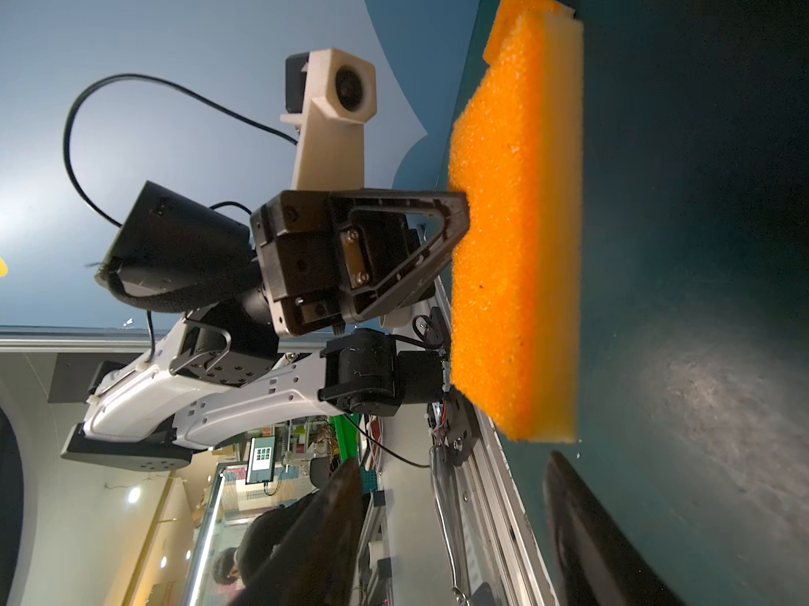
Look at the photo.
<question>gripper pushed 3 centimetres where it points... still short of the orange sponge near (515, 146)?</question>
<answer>yes</answer>
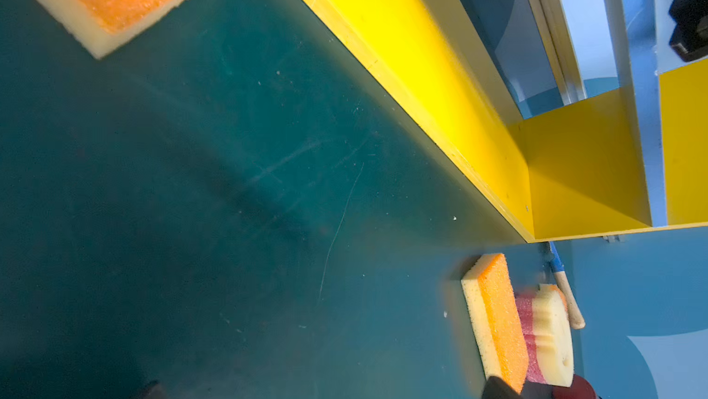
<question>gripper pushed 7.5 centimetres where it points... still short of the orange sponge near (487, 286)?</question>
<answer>yes</answer>
